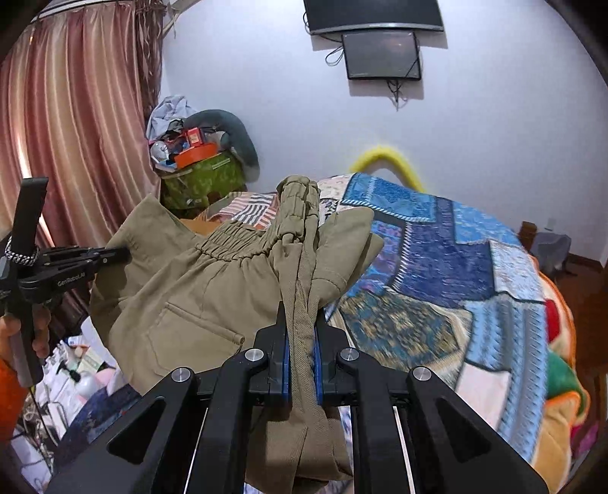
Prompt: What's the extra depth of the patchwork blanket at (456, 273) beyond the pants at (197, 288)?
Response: 198 mm

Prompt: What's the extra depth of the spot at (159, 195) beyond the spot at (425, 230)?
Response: 928 mm

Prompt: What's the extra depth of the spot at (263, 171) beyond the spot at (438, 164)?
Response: 525 mm

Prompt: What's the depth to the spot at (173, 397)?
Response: 53 mm

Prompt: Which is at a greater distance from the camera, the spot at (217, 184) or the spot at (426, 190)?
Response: The spot at (217, 184)

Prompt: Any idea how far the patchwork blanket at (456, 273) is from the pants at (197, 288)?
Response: 444 mm

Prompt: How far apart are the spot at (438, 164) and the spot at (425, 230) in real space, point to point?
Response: 889 mm

